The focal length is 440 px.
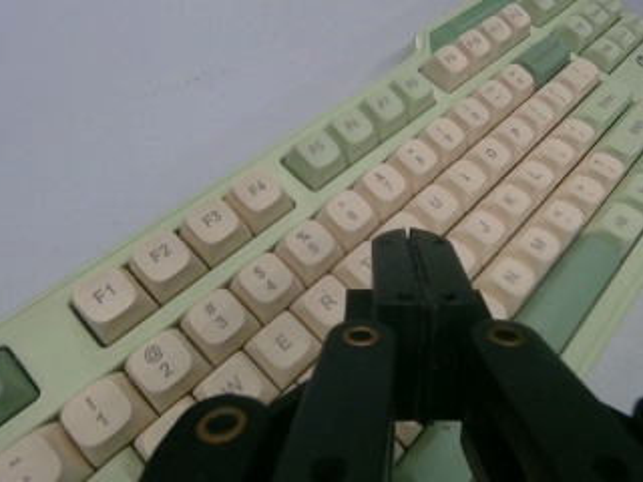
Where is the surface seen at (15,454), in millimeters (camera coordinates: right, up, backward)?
(-74, -52, -113)

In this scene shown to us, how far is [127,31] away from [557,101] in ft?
0.789

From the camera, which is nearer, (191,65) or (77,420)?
(77,420)

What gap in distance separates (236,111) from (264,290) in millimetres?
126

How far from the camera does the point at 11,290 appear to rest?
175 millimetres

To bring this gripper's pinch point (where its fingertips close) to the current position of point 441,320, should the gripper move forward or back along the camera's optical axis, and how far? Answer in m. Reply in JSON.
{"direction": "back", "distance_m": 0.037}

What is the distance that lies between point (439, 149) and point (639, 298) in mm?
108

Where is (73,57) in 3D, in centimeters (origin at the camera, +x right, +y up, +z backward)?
(-13.5, 10.1, -24.9)

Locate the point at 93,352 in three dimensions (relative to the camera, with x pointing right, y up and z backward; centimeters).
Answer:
(-6.7, -3.3, -13.3)

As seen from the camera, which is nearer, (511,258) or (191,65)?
(511,258)

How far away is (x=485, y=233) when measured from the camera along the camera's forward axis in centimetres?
15.5

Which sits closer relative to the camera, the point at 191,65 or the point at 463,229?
the point at 463,229

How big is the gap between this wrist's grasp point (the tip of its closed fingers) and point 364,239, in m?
0.046

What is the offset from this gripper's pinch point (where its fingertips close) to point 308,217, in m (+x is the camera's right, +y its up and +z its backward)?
(-0.025, 0.015, -0.049)

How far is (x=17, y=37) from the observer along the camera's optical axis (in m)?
0.256

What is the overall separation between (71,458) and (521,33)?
25.8 cm

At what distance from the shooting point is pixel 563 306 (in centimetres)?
14.3

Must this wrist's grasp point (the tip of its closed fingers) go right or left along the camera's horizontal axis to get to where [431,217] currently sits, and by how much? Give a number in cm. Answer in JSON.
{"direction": "right", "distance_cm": 2.0}

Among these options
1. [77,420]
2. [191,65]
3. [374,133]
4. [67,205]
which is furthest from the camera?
[191,65]

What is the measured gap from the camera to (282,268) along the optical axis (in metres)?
0.142

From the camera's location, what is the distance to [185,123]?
0.224 metres

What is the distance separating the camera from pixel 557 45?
21.3 cm

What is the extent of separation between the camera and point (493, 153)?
0.576 ft

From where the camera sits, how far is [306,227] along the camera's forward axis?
14.9cm

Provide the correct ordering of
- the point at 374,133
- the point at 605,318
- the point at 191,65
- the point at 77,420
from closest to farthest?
the point at 77,420
the point at 605,318
the point at 374,133
the point at 191,65

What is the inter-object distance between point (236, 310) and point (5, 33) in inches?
9.39

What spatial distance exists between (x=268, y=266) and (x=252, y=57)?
0.526 ft
